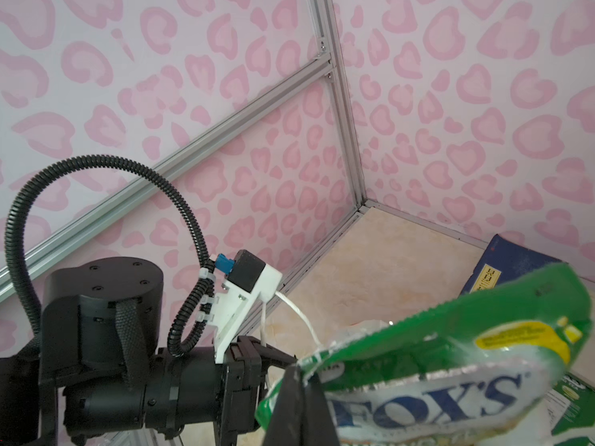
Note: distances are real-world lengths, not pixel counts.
How far is point (351, 139) from point (471, 30)?
About 13.7 inches
Measured from the camera, is point (351, 139) farther than point (520, 74)? (yes/no)
Yes
Which of the two, point (504, 110) or point (337, 77), is further from the camera?
Point (337, 77)
which of point (471, 30) and point (13, 434) does the camera see from farther away
Point (471, 30)
Tell me the distance from the viewpoint to point (159, 72).
About 17.8 inches
What is the direct line distance between point (13, 434) and point (520, 74)?
About 26.0 inches
